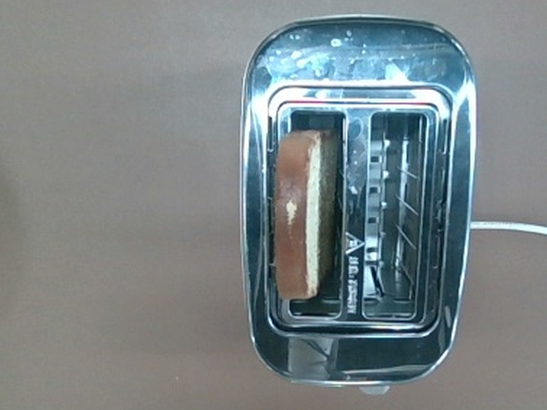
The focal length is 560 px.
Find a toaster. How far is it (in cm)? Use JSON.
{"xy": [358, 68], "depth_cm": 34.9}
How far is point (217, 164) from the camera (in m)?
0.548
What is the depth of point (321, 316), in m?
0.397
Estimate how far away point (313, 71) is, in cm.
35.1
